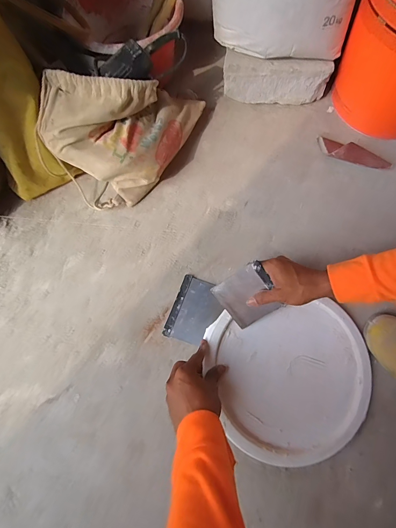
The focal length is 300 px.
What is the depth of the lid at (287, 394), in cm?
53.9
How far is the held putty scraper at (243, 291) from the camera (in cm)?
54.3
